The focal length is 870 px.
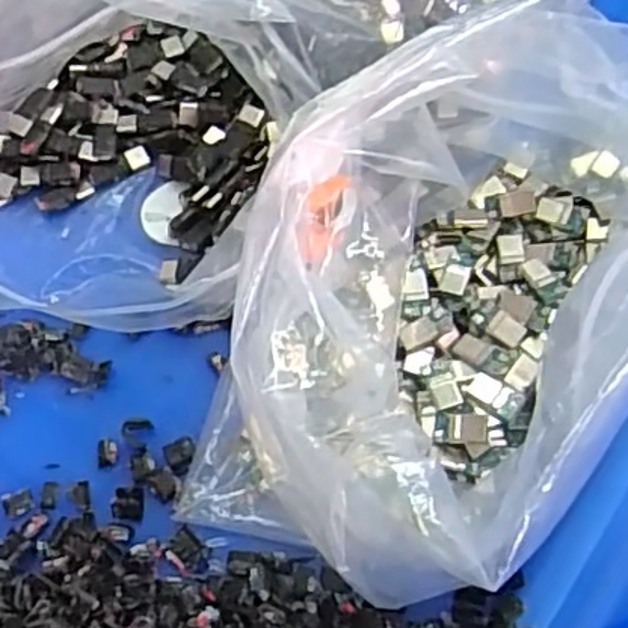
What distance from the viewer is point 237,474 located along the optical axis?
0.825 feet

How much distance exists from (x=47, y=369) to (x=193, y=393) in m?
0.049

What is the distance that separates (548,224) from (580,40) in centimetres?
5.7

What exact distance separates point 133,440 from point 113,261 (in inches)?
2.61

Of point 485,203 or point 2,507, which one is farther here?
point 485,203

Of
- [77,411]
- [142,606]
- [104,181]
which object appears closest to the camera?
[142,606]

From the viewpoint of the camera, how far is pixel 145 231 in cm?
30.1

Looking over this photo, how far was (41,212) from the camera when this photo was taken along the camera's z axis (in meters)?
0.302

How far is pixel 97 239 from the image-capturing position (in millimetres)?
298

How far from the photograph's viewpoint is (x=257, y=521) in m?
0.246

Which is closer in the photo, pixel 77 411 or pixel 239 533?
pixel 239 533

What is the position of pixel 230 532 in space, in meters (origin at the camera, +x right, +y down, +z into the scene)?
(-0.024, 0.062, 0.245)

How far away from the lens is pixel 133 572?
23.6 centimetres

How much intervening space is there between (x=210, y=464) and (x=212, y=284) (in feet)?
0.174

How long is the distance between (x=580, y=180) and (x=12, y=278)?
18.9cm

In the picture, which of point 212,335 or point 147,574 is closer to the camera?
point 147,574

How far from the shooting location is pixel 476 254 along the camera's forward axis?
0.274 m

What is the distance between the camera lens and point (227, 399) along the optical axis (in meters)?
0.260

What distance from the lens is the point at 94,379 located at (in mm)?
273

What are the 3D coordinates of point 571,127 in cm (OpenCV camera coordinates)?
(7.8, -5.7, 27.3)

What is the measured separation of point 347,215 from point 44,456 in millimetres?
118

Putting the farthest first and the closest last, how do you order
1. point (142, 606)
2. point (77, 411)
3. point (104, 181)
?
point (104, 181), point (77, 411), point (142, 606)

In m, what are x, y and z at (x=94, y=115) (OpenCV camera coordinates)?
(-0.077, -0.069, 0.308)
